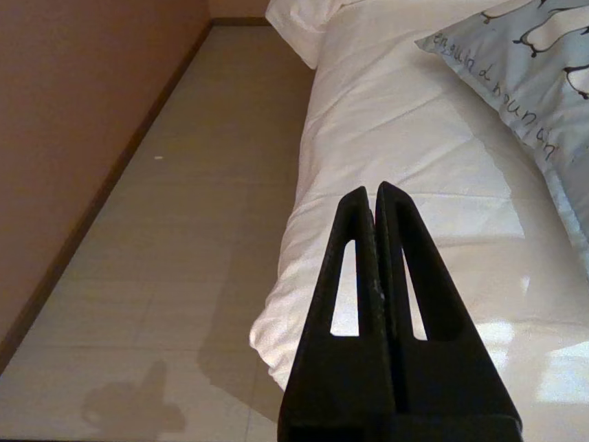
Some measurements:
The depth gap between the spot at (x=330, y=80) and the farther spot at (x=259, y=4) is 153.4 centimetres.
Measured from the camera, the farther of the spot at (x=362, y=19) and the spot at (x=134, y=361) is the spot at (x=134, y=361).
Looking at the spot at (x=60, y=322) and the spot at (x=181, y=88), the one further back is the spot at (x=181, y=88).
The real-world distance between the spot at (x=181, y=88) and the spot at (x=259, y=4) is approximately 76.0 centimetres.
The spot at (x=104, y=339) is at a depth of 108.9 centimetres.
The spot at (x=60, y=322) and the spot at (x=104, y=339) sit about 13.7 centimetres from each other.
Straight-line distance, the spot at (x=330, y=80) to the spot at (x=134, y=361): 75.5 centimetres.
